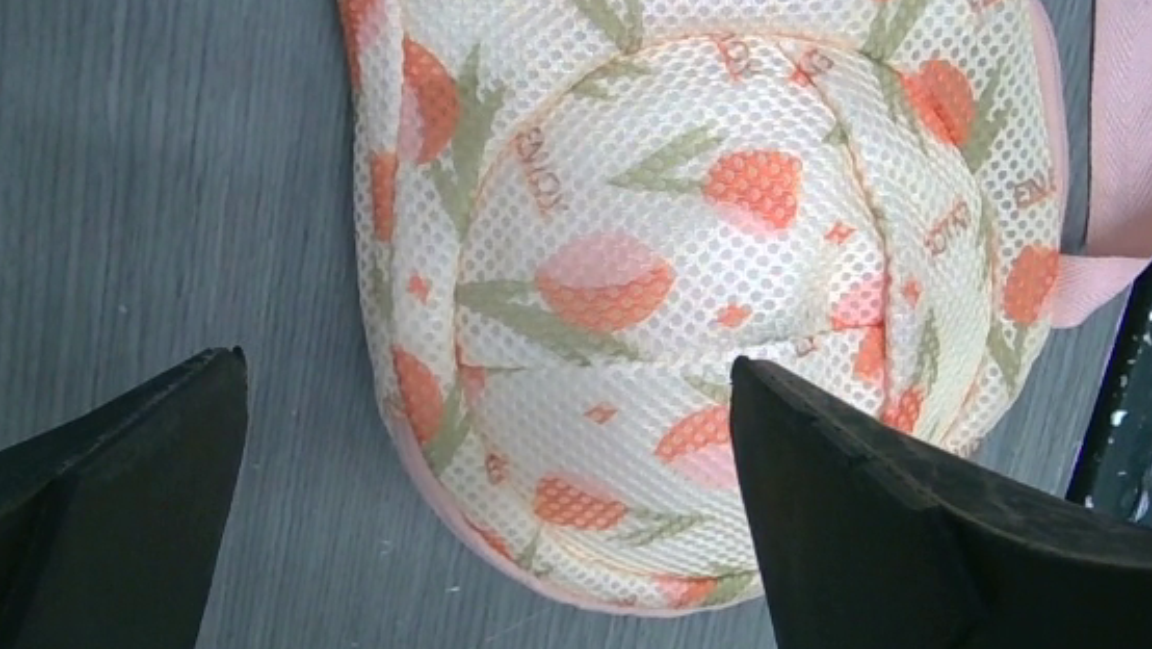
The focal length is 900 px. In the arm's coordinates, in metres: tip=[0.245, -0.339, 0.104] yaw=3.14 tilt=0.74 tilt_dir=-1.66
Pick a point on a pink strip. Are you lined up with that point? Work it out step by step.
Pink strip: pixel (1146, 150)
Spot straight below the gripper: (468, 311)
Error right in the image: about 0.189 m
Error up in the image: about 0.036 m
Image right, in the arm's axes = (cos(yaw), sin(yaw)) = (cos(3.14), sin(3.14)) = (-1.000, 0.002)
Image up, in the arm's axes = (-sin(yaw), cos(yaw)) = (-0.002, -1.000)
Move = error right * image right + error up * image up = 0.189 * (-1.000, 0.002) + 0.036 * (-0.002, -1.000) = (-0.189, -0.036) m
New position = tip + move = (0.245, -0.339) + (-0.189, -0.036) = (0.056, -0.375) m
Distance to move = sqrt((-0.189)^2 + (-0.036)^2) = 0.192 m
Lined up (within 0.02 m)? 0.192 >= 0.02, so no
